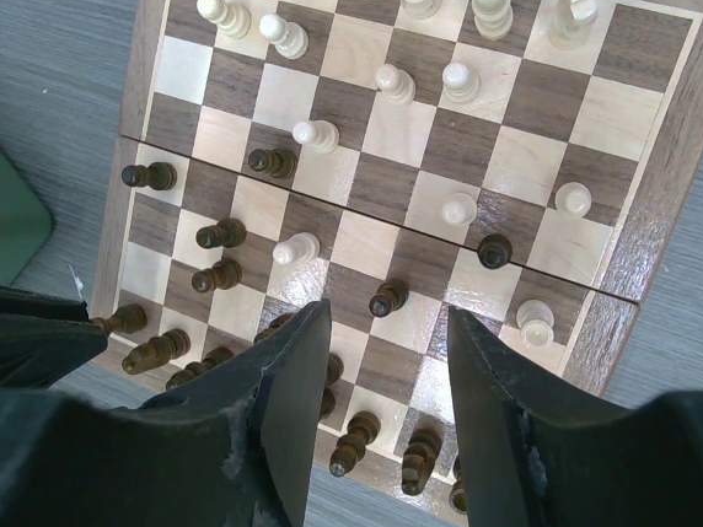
> Starting from the middle of the photo, should the arm slide left or right to avoid the pale pawn at 234,19?
right
> To keep the dark brown pawn at 162,348 in the shot while discarding one half, right or left, which half goes?
right
